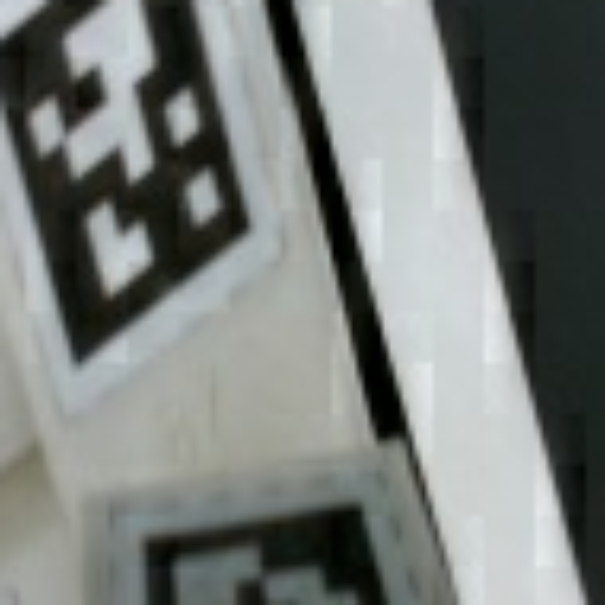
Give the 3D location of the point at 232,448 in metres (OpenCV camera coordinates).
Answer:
(-0.007, 0.009, 0.106)

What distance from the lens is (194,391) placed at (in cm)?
10.5

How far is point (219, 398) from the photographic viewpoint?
10.5 cm

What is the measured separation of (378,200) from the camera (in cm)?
17.8

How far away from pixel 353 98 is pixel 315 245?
72 millimetres

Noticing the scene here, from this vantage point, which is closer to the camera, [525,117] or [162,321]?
[162,321]

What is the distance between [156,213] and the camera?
102 mm

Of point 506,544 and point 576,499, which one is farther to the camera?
point 576,499

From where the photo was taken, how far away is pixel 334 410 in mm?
106

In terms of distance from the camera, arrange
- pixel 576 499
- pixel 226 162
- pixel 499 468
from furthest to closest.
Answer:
pixel 576 499, pixel 499 468, pixel 226 162

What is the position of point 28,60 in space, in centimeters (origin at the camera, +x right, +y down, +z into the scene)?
(-2.7, -1.4, 9.8)

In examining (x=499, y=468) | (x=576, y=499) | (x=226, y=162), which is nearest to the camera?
(x=226, y=162)

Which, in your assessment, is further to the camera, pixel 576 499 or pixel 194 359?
pixel 576 499

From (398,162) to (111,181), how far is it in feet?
0.28

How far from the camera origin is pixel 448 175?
0.18 m

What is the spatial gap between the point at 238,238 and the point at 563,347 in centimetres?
12.3

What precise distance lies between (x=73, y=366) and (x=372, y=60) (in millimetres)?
84

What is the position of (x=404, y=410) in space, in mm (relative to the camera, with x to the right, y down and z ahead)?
(19, 11, 188)

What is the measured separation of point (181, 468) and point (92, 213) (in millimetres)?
18

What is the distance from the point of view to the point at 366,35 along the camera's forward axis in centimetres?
17.3

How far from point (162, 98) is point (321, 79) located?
0.08 m

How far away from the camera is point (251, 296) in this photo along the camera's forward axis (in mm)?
103

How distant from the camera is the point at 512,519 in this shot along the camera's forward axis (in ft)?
0.62
